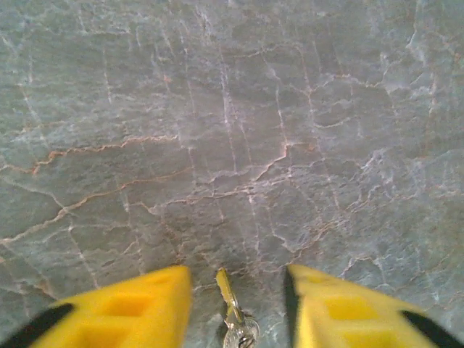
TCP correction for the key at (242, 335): right by 4 millimetres and down by 26 millimetres
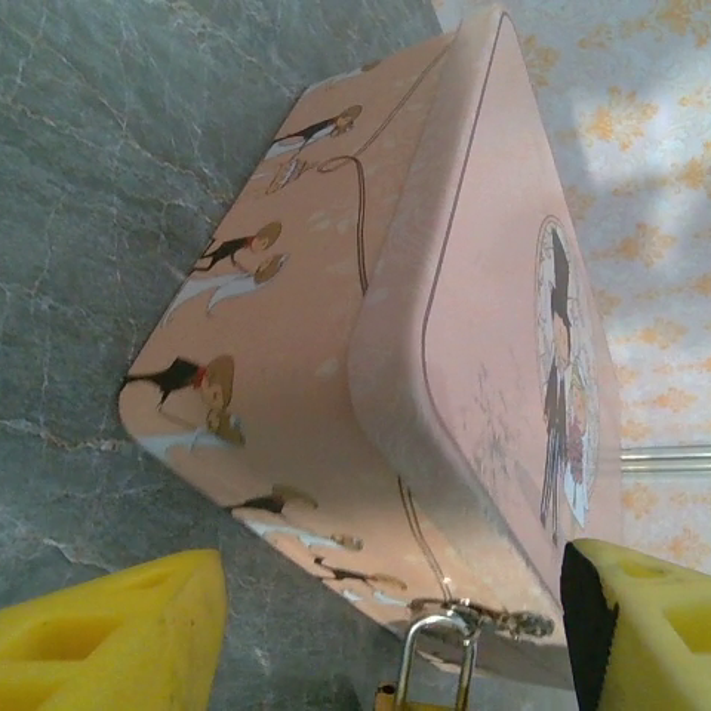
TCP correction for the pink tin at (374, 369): left by 5 millimetres and up by 22 millimetres
